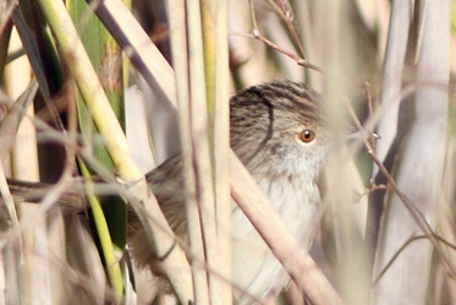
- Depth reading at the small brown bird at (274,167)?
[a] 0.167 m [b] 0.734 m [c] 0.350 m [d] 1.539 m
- [c]
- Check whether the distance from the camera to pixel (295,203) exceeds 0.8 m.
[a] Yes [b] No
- [b]
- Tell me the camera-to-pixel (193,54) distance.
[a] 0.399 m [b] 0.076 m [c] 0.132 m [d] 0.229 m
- [d]
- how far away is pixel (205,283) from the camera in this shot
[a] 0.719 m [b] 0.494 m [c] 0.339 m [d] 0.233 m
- [d]
